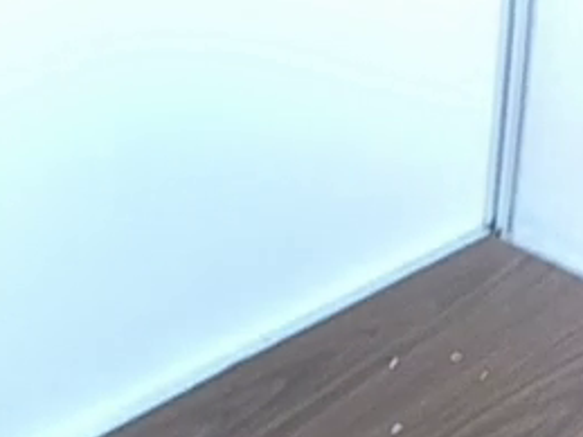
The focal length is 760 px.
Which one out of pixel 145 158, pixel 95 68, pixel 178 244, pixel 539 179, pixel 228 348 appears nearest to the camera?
pixel 95 68

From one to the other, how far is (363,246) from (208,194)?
0.216 meters

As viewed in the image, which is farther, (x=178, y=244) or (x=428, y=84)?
(x=428, y=84)

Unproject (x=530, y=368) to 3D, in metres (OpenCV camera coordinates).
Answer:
(0.216, 0.132, 0.652)

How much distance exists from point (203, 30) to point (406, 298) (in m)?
0.344

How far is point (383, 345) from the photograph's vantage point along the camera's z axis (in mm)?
695

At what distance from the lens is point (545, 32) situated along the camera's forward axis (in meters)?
0.814

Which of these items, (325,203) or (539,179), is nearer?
(325,203)

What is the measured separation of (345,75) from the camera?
70.6 centimetres

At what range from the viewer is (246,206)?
0.680 meters

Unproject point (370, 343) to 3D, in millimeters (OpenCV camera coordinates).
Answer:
(74, 117, 700)

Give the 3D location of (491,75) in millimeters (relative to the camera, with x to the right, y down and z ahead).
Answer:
(227, -169, 848)

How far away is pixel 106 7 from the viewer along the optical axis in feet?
1.759

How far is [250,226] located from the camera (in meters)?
0.688

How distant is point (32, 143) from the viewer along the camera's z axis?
20.92 inches

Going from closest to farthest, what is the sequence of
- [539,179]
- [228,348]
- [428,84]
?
[228,348] < [428,84] < [539,179]

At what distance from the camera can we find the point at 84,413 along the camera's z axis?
0.621 m

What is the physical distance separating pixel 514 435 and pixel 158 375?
0.316 meters

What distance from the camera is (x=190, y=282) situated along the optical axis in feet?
2.174

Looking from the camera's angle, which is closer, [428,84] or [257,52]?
[257,52]

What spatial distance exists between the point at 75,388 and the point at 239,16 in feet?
1.098

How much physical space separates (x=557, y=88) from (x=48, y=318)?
596mm

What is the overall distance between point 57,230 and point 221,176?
153 mm
